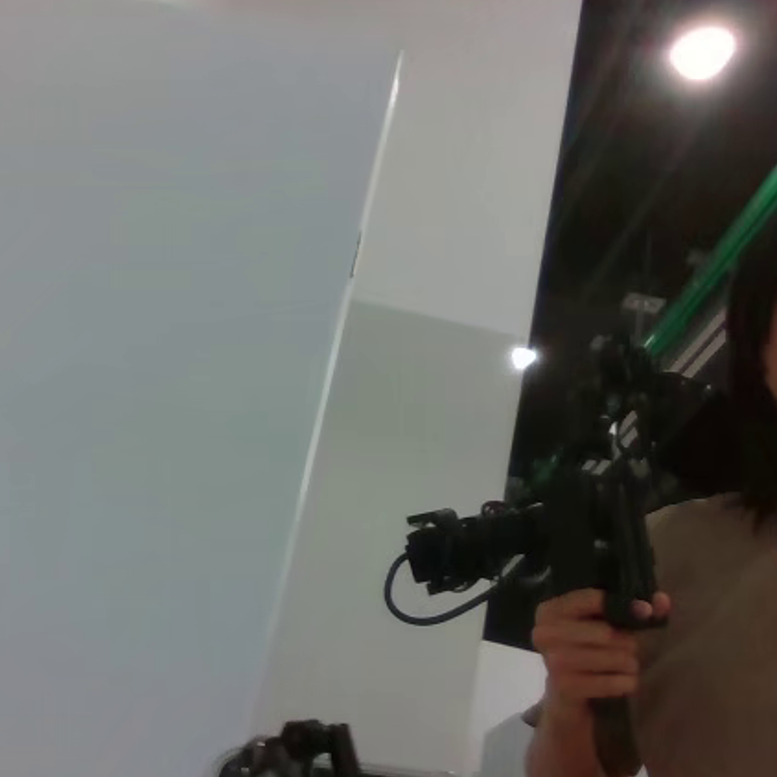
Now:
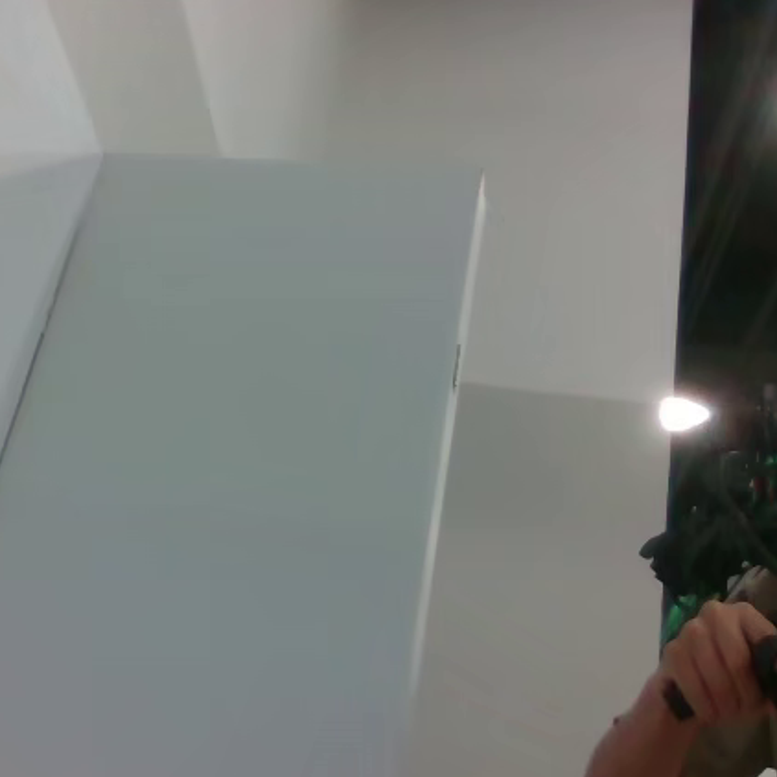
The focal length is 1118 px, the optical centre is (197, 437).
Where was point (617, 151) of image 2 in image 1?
[501, 81]
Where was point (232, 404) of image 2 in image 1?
[112, 274]
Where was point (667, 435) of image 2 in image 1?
[519, 371]
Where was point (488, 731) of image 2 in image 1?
[323, 649]
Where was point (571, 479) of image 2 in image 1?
[426, 406]
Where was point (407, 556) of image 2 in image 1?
[291, 454]
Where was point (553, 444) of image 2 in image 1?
[411, 370]
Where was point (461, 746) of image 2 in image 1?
[295, 662]
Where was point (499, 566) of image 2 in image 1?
[349, 487]
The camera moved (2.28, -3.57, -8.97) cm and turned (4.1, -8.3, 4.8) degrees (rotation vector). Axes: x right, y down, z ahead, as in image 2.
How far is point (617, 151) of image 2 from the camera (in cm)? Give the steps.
Match in image 1: (501, 81)
Lens distortion: small
Without the rotation = (501, 81) rotated by (-4.1, 8.3, -4.8) degrees = (645, 121)
Parallax in y = 121 - 151 = -30 px
Pixels from centre = 121 - 437 = -316 px
Depth = (focal length * move down - pixels from centre * move ahead) / parallax = (1118 * (-3.57) - (-316) * (-8.97)) / (-30) = (-3991.26 - 2834.52) / (-30) = -6825.78 / (-30) = 227.5 cm
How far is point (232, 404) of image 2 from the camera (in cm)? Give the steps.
Match in image 1: (112, 274)
Lens distortion: small
Without the rotation = (112, 274) rotated by (-4.1, 8.3, -4.8) degrees = (264, 356)
Parallax in y = 356 - 404 = -48 px
Pixels from centre = 356 - 437 = -81 px
Depth = (focal length * move down - pixels from centre * move ahead) / parallax = (1118 * (-3.57) - (-81) * (-8.97)) / (-48) = (-3991.26 - 726.57) / (-48) = -4717.83 / (-48) = 98.3 cm
